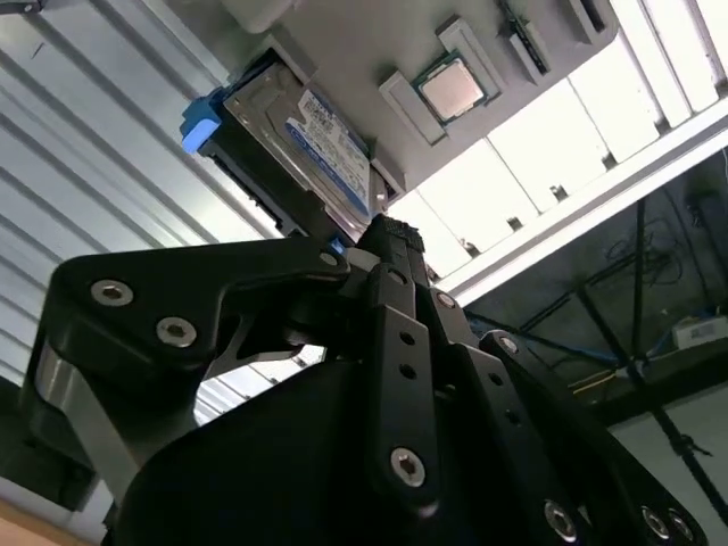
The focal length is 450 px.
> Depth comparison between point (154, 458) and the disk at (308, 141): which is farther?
The disk at (308, 141).
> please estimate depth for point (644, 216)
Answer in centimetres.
122.5 cm.
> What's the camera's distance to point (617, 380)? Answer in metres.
1.465 m.
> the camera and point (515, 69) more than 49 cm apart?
No.
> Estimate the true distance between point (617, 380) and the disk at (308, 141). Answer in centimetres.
157.5 cm.
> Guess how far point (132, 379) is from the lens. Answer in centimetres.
6.9 cm.
